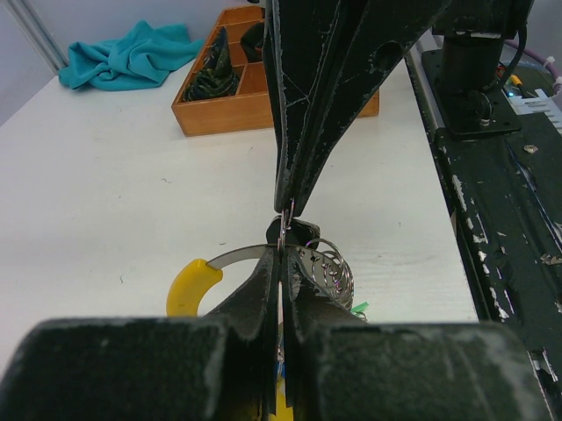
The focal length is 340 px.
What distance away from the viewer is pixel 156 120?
0.514 metres

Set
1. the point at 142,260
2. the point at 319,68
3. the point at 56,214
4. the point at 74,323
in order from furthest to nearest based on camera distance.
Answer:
the point at 56,214, the point at 142,260, the point at 319,68, the point at 74,323

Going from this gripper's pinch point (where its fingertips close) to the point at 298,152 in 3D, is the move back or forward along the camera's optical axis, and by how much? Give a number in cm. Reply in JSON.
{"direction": "back", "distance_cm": 2.5}

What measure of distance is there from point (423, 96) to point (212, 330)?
1.523ft

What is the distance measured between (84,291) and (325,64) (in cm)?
32.7

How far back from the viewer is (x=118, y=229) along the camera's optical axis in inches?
14.71

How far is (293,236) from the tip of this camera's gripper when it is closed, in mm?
10

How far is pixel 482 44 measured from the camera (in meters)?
0.353

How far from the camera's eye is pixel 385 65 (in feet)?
0.324

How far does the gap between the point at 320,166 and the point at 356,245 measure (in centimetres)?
18.8

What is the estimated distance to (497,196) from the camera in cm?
30.7

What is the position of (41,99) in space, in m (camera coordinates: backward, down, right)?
(-0.651, -0.212, -0.470)

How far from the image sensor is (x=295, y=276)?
0.350ft

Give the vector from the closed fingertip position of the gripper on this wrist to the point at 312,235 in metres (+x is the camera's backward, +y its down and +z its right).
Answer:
(-0.006, -0.008, 0.014)

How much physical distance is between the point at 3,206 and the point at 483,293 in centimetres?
55.3

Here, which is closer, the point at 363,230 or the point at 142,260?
the point at 363,230

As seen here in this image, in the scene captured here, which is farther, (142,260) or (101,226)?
(101,226)

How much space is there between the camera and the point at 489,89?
391 mm

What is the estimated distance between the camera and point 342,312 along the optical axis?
0.081 metres

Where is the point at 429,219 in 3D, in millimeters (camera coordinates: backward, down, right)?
(-308, 9, 129)

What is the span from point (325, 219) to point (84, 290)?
24.0 centimetres

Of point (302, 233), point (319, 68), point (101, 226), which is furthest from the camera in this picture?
point (101, 226)

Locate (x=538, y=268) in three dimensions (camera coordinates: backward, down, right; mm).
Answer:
(-257, 45, 191)

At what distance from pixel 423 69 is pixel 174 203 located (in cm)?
37.3

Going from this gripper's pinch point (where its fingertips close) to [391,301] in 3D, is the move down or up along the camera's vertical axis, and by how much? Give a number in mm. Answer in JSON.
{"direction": "down", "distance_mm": 52}

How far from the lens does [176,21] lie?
26.88 inches

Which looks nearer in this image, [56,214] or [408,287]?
[408,287]
